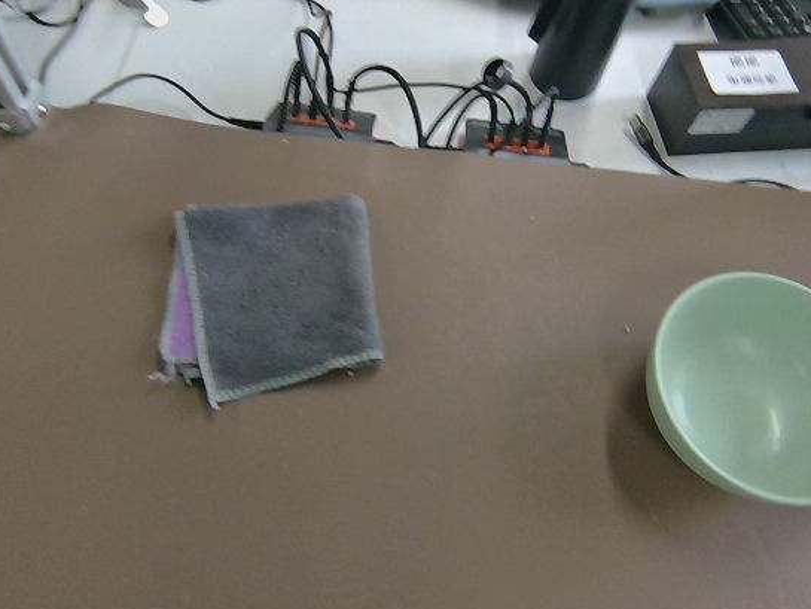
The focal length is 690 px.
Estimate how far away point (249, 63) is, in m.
0.662
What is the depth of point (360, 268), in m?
0.438
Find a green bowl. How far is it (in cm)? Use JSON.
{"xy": [768, 381], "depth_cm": 42.2}
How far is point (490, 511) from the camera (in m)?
0.387
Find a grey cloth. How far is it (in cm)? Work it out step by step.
Pixel: (279, 271)
Endpoints: (193, 308), (371, 280)
Span in the image = sqrt((371 - 193)**2 + (308 - 280)**2) = 180 px
True span ~ 11.0 cm
Depth = focal length * true span / span in the image = 690 * 11.0 / 180 = 42.2 cm
